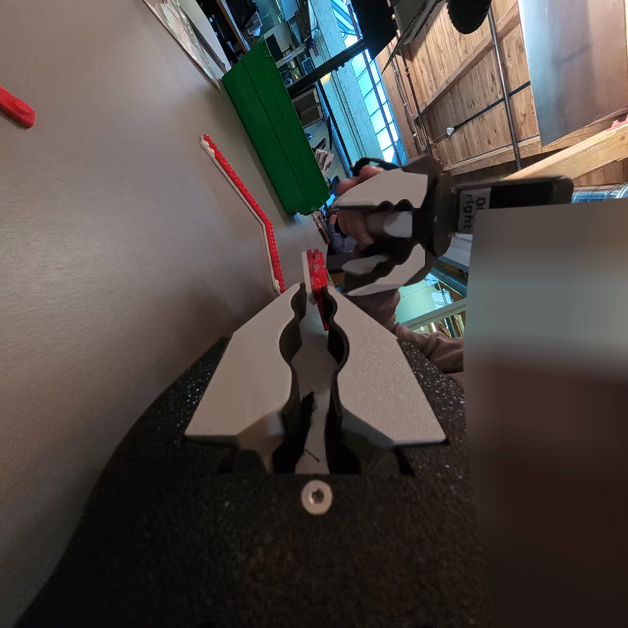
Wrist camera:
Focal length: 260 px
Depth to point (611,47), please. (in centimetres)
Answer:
It's 161 centimetres away.
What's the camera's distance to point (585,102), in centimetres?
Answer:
Depth: 172 centimetres.
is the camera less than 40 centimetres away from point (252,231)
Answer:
yes
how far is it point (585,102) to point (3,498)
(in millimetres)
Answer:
approx 2858 millimetres
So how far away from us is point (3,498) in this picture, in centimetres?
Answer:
Roughly 6 centimetres from the viewpoint.
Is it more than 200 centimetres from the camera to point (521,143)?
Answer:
yes
